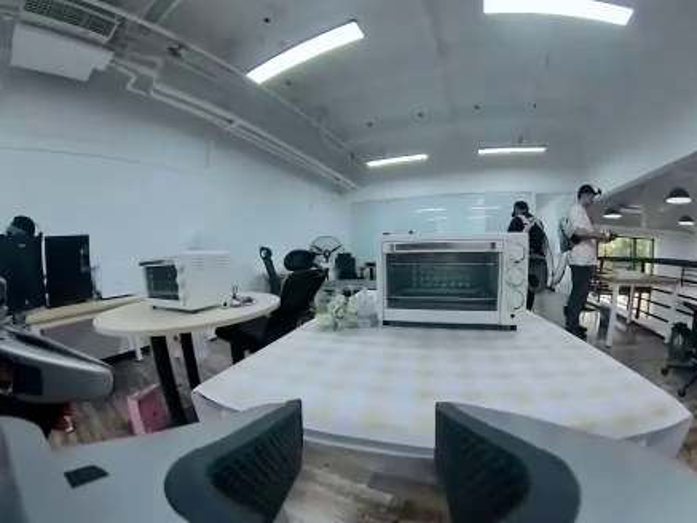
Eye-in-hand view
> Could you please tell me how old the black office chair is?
I'm sorry, but the chair's age can't be told from the photo.
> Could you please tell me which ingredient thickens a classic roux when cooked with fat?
Flour
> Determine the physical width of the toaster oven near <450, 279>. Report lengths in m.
0.260
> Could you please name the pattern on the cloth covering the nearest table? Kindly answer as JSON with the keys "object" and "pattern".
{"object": "tablecloth", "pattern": "checkered"}
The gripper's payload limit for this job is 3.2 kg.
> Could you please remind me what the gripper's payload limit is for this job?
The gripper's payload limit is 3.2 kg.
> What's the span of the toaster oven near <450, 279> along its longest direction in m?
0.442
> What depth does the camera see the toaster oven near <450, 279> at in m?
0.699
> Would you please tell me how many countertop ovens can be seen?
There are two countertop ovens in view.
